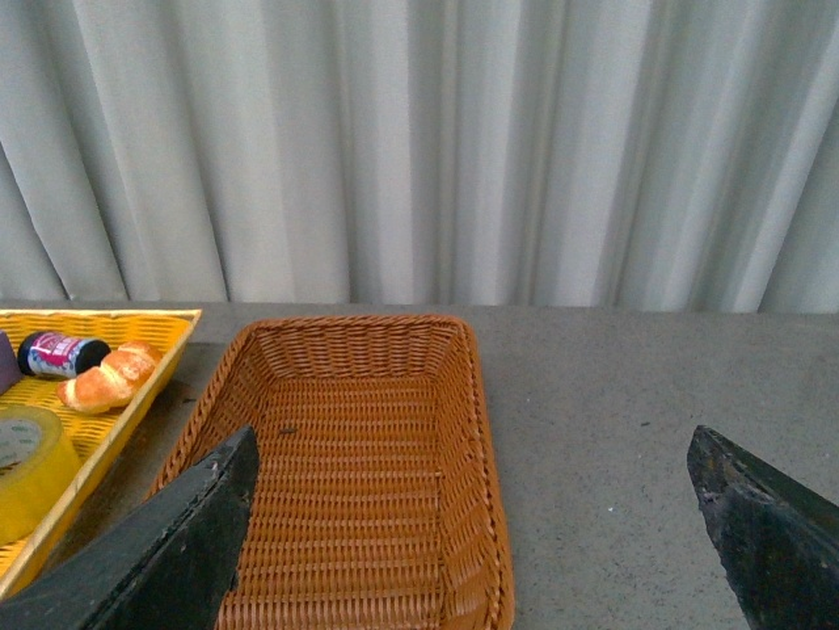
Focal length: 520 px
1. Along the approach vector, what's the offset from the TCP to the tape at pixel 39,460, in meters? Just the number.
0.20
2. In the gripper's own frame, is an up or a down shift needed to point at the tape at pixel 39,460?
down
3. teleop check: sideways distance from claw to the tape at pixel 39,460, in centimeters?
left: 29
